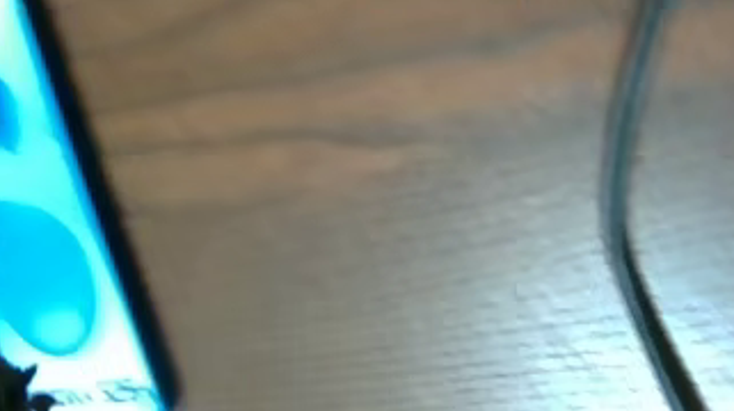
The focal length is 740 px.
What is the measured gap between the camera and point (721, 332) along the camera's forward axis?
17.1 cm

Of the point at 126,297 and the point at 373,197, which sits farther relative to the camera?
the point at 126,297

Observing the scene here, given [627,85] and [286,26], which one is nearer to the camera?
[627,85]

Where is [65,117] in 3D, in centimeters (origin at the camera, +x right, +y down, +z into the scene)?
(-9.7, -2.9, 23.7)

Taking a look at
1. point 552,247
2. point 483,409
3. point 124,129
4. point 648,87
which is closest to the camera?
point 648,87

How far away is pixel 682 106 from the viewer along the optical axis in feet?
0.522

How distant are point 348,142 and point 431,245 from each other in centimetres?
3.4

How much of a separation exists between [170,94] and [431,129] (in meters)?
0.081

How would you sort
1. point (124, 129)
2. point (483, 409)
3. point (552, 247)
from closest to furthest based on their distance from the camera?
point (552, 247) < point (483, 409) < point (124, 129)

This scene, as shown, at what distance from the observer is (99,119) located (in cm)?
23.1

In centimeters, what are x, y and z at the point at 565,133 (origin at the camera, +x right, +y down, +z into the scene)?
(4.6, -1.7, 17.1)

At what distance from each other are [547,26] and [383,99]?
0.045m

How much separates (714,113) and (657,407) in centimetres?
7.2

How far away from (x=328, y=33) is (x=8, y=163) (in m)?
0.119

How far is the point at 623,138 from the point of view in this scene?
0.167 m

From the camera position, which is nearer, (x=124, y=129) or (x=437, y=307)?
(x=437, y=307)

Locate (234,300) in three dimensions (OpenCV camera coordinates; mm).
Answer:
(-40, 28, 229)

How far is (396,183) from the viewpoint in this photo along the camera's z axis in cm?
19.4

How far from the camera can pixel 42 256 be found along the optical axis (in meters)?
0.241

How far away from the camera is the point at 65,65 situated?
0.230 meters

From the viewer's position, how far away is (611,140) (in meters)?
0.168

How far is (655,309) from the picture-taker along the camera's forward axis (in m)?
0.175

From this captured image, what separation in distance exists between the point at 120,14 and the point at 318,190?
0.081 metres
